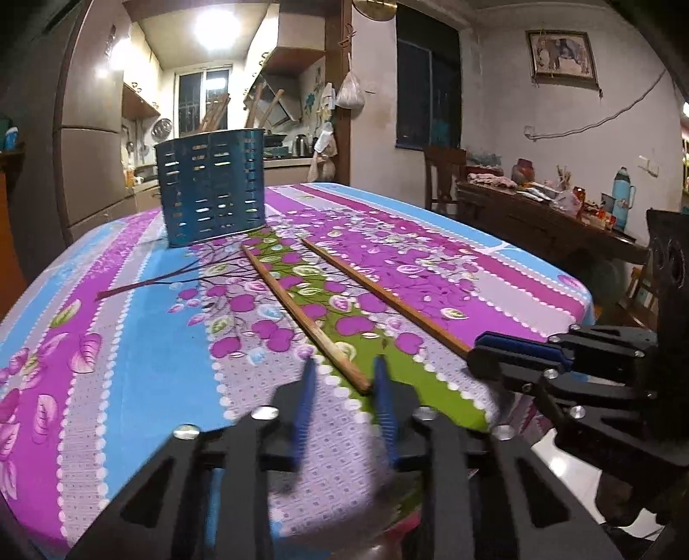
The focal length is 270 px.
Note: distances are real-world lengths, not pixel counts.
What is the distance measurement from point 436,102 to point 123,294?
7.653ft

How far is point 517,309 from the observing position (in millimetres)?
188

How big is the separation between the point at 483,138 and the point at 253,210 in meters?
2.401

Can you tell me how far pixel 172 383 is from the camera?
117 millimetres

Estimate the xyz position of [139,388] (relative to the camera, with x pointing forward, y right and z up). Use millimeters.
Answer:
(109, -114, -53)

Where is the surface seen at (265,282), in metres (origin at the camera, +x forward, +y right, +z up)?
(0.215, -0.065, 0.010)

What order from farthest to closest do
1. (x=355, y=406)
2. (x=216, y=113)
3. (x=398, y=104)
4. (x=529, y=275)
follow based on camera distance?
(x=398, y=104)
(x=216, y=113)
(x=529, y=275)
(x=355, y=406)

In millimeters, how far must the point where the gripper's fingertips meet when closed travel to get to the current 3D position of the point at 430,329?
66

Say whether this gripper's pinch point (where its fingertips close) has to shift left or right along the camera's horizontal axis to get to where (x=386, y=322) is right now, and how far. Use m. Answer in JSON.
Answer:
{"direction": "right", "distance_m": 0.028}

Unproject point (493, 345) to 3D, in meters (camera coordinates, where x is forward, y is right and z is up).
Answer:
(0.122, 0.079, -0.027)

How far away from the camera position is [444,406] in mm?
114

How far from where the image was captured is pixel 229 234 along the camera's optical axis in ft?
1.060

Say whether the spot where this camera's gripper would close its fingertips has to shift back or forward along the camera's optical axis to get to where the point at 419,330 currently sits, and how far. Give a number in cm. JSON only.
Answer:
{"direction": "forward", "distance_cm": 3.5}

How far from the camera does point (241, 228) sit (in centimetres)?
33.1

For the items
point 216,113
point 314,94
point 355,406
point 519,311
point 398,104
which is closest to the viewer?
point 355,406

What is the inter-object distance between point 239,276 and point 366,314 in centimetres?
12.0

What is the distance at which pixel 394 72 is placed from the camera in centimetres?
131.2

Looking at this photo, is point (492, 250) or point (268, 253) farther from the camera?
point (492, 250)

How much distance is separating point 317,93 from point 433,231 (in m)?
1.947

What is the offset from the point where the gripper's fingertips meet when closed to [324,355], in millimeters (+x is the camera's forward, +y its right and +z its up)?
(15, -10, 1)

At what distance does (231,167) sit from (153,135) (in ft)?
11.403

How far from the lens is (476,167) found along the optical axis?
173.6cm

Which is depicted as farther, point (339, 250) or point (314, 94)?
point (314, 94)

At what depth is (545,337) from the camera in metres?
0.153

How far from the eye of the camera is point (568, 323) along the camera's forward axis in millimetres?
166

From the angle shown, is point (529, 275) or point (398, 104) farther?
point (398, 104)

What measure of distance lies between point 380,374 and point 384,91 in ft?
6.122
